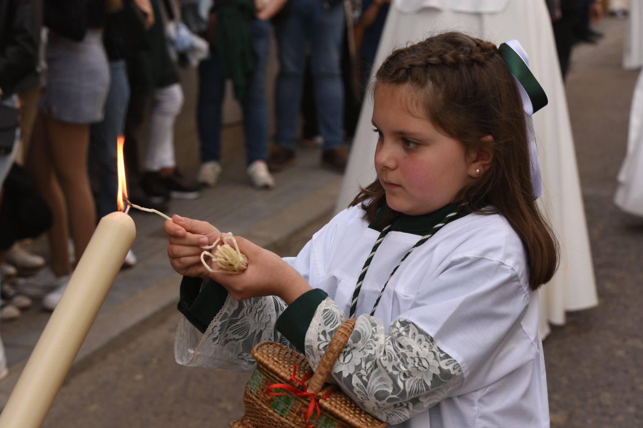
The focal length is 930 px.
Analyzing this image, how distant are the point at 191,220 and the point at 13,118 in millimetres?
2575

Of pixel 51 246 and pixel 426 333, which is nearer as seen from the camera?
pixel 426 333

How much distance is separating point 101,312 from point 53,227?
55 cm

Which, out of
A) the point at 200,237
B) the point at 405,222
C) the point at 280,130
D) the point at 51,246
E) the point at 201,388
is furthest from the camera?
the point at 280,130

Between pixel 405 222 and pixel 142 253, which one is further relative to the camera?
pixel 142 253

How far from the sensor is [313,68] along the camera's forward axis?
733 centimetres

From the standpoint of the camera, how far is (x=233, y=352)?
185 cm

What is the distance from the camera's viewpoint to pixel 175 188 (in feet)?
22.3

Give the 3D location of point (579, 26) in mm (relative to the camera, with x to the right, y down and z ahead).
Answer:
(4526, -3286, 16443)

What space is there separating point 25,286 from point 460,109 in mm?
3815

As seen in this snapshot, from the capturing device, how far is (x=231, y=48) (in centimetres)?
651

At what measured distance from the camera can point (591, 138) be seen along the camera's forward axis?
9006mm

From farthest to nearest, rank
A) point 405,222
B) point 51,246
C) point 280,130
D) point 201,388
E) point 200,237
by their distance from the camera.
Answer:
point 280,130 > point 51,246 > point 201,388 > point 405,222 > point 200,237

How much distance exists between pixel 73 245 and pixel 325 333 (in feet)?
13.4

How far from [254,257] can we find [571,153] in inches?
126

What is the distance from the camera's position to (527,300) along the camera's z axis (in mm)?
1698

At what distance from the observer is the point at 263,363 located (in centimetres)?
161

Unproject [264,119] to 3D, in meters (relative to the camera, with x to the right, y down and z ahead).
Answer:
(-0.42, -0.71, 6.98)

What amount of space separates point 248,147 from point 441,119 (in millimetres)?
5415

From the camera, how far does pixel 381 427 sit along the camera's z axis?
1.60 metres

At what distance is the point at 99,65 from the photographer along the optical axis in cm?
456

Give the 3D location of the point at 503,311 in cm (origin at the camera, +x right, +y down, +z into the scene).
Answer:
(32, 17, 164)
